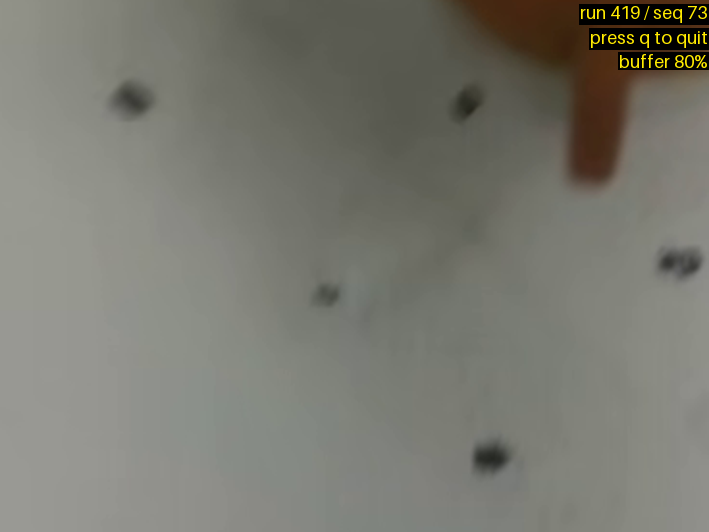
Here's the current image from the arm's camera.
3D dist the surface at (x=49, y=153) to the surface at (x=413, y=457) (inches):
5
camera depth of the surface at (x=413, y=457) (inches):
12
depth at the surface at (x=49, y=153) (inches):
13
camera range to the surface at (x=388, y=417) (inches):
12
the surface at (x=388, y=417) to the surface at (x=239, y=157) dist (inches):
3
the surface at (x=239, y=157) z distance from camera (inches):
13
